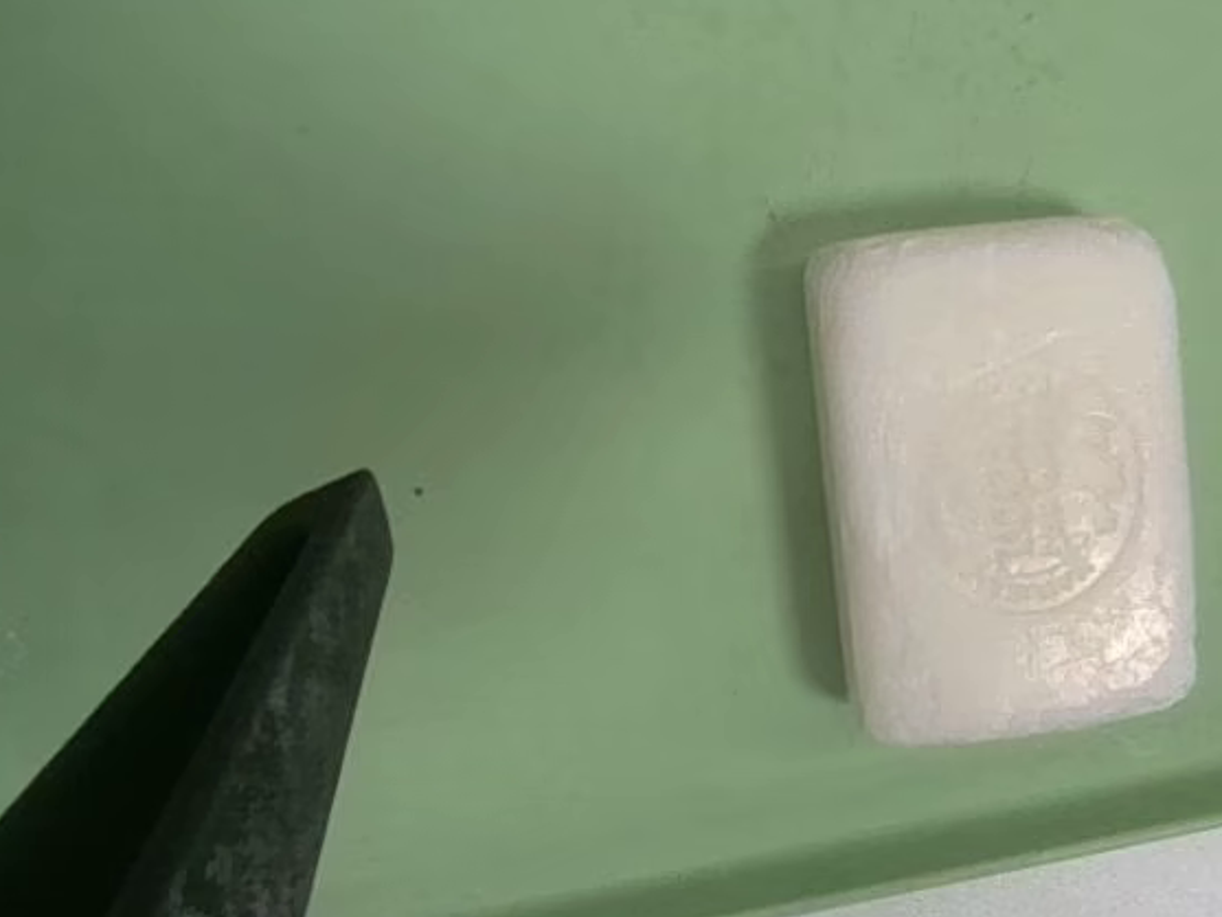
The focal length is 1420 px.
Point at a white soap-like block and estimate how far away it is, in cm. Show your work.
Pixel: (1005, 481)
Edges: (983, 224), (1034, 735)
Span in the image = sqrt((1034 - 983)**2 + (735 - 224)**2) = 514 px
Real span ~ 8.6 cm
Distance = focal length * real span / span in the image = 1420 * 8.6 / 514 = 23.8 cm
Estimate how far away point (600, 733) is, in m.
0.261
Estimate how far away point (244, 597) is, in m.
0.103
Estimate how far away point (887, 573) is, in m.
0.235
